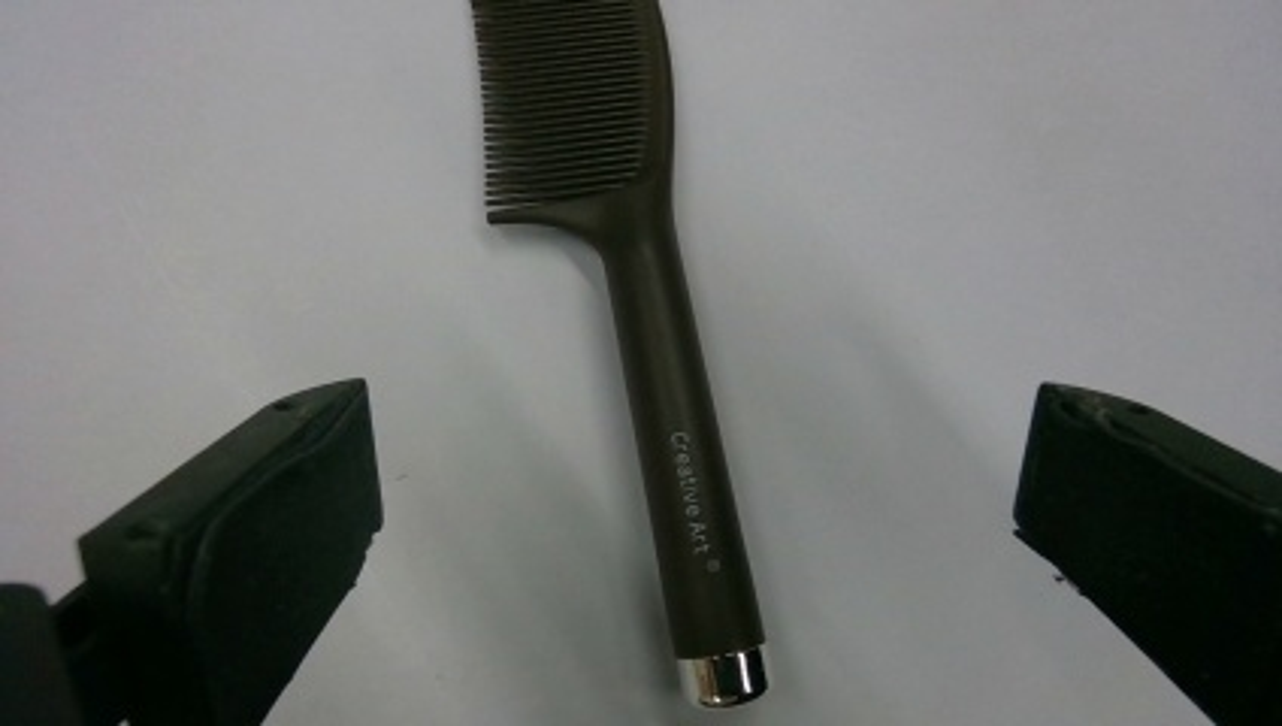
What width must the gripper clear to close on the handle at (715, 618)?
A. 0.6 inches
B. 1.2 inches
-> A.
